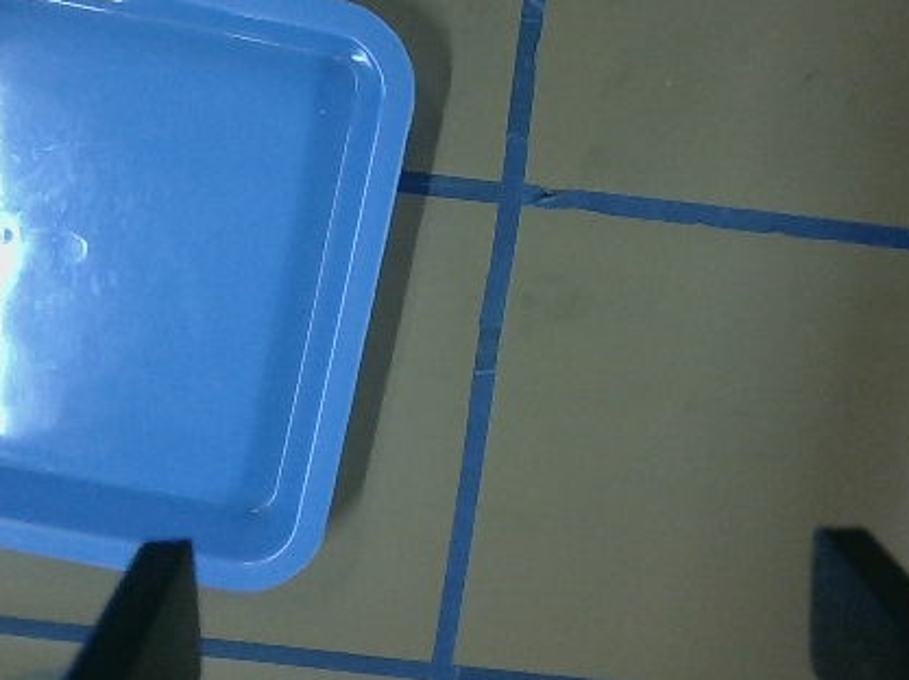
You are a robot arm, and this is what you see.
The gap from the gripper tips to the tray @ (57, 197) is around 346 millimetres.
